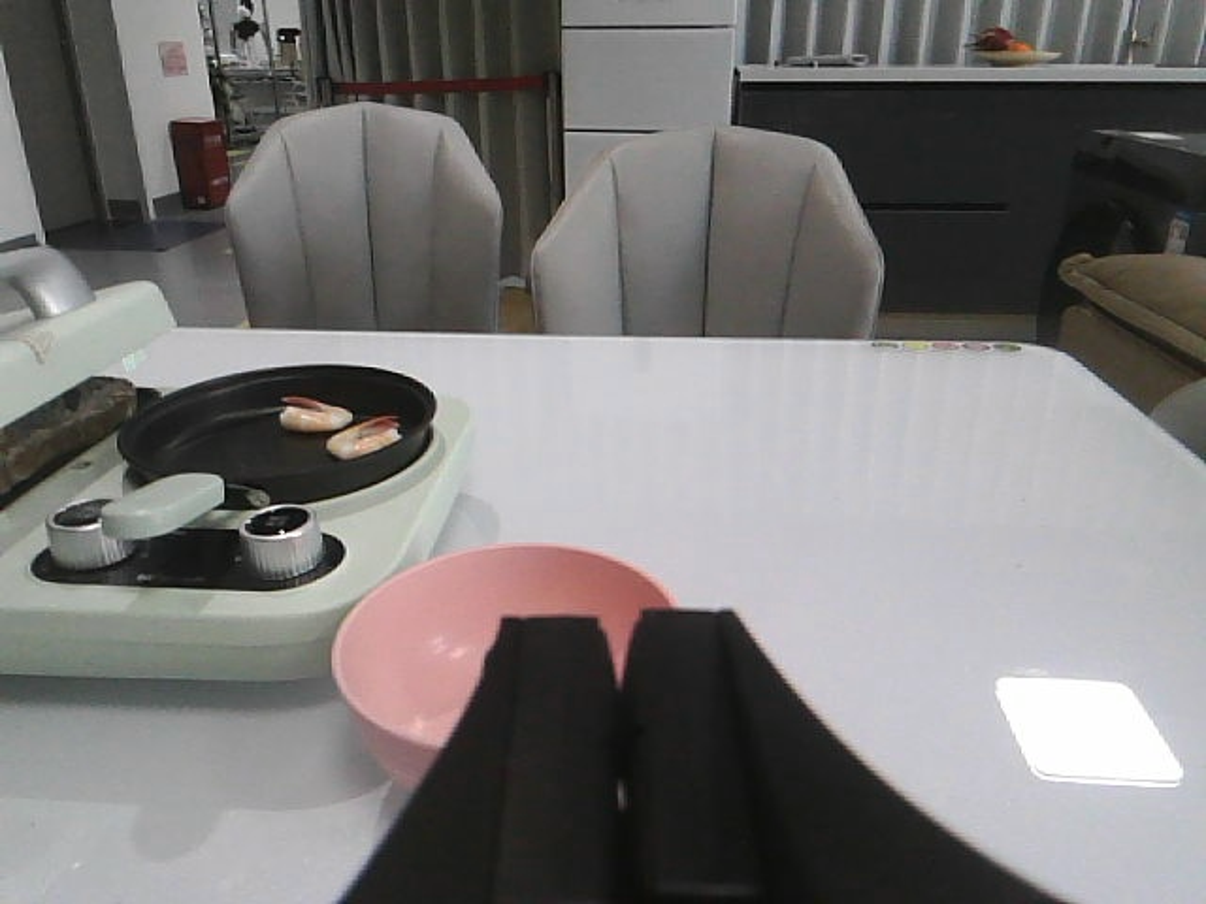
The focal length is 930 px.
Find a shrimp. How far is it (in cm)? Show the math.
Location: (308, 415)
Endpoints: (281, 411), (348, 422)
Size in the image = √((348 - 281)² + (422 - 411)²) = 68 px
True size ≈ 3.9 cm
Depth = focal length · true size / size in the image = 930 · 3.9 / 68 = 53.3 cm
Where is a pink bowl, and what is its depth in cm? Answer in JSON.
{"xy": [411, 645], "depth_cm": 37.5}
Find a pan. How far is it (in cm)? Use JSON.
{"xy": [219, 428], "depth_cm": 55.0}
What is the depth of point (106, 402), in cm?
54.8
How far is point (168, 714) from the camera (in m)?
0.40
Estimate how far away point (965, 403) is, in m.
0.74
